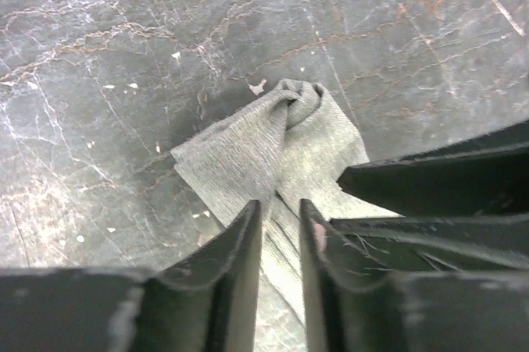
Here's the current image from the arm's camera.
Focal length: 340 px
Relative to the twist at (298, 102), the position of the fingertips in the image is lower.
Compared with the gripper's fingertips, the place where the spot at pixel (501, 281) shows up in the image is lower.
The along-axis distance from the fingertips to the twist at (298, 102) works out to 51 millimetres.
